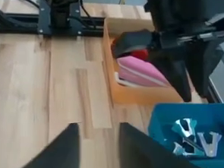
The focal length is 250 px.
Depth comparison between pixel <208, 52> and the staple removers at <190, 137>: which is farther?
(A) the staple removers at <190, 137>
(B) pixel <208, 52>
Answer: A
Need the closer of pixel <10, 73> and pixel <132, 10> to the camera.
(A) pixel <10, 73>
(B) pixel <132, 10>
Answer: A
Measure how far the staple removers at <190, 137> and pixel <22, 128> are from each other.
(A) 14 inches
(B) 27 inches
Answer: A
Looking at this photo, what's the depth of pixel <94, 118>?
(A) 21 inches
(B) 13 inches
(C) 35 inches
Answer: A
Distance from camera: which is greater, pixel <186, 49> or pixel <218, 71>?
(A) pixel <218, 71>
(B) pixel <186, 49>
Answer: A
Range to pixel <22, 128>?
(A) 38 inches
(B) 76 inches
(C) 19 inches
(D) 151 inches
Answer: C
